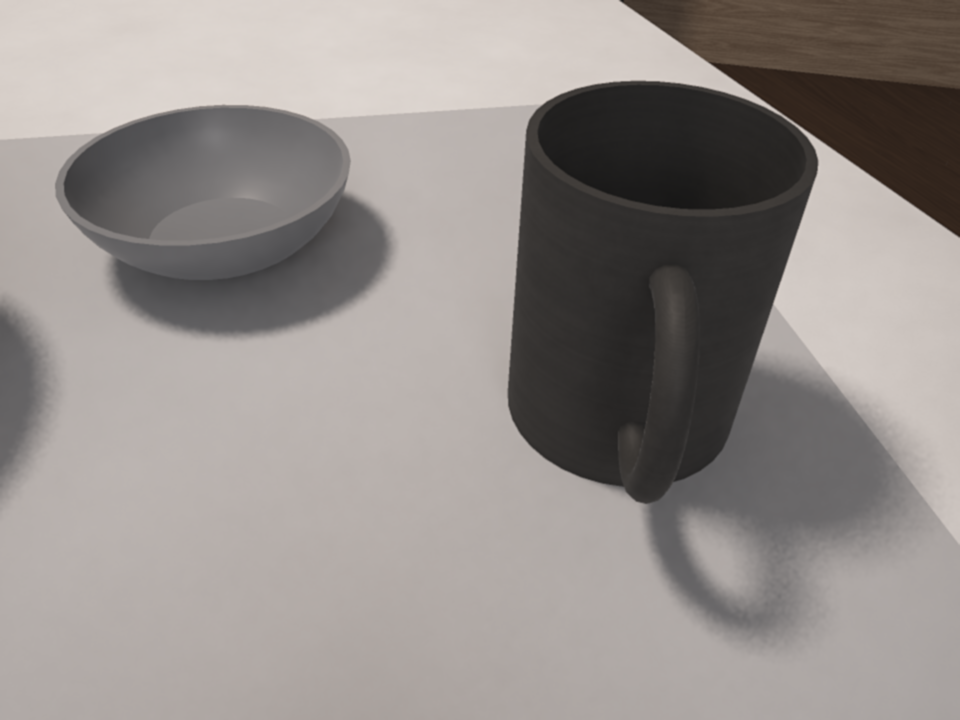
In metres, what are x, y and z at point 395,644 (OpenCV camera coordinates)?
(-0.022, 0.073, 0.211)

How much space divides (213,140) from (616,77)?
244 mm

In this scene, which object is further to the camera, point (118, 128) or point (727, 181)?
point (118, 128)

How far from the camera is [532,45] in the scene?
20.46 inches

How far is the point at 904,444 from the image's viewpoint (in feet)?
0.89

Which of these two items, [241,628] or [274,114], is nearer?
[241,628]

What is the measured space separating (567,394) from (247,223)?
180mm

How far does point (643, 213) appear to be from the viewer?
0.19 m

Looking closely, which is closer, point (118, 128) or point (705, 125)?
point (705, 125)

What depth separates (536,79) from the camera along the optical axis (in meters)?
0.48

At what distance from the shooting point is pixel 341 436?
264 millimetres

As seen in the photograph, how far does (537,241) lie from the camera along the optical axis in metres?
0.22

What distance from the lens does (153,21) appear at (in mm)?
532

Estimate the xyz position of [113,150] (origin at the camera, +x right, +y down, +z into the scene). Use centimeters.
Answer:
(-15.2, -8.7, 34.1)

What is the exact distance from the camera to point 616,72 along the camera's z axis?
49.2 centimetres

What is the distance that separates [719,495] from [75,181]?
265 millimetres

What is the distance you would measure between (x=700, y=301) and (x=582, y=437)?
59mm
